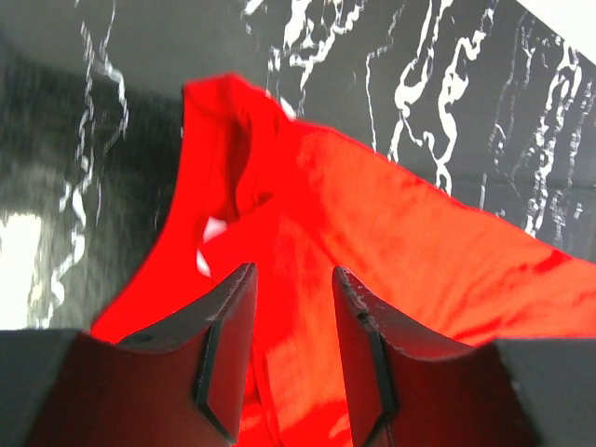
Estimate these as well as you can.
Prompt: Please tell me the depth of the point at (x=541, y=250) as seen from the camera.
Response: Around 33.4 cm.

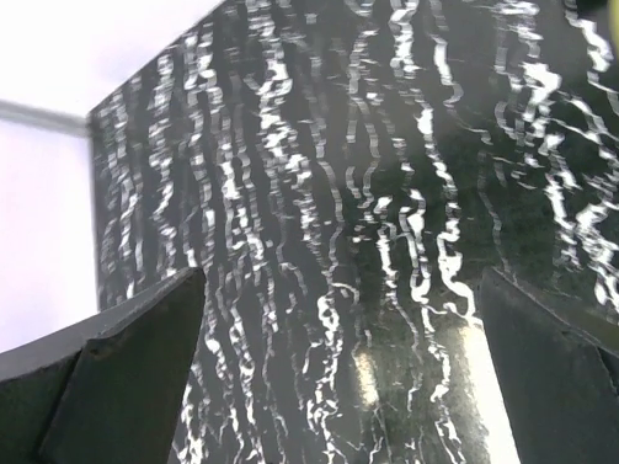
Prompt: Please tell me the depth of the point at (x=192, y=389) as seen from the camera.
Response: Around 74.0 cm.

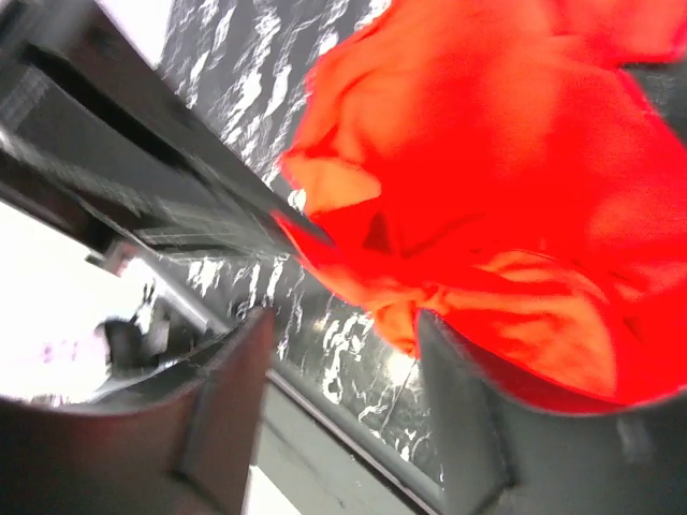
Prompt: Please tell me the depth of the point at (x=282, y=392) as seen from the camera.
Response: Around 53.2 cm.

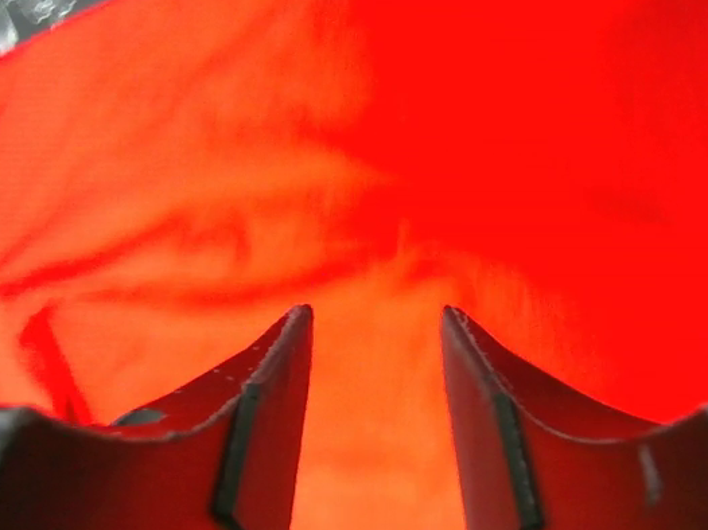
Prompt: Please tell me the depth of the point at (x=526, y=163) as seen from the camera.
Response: Around 16.7 cm.

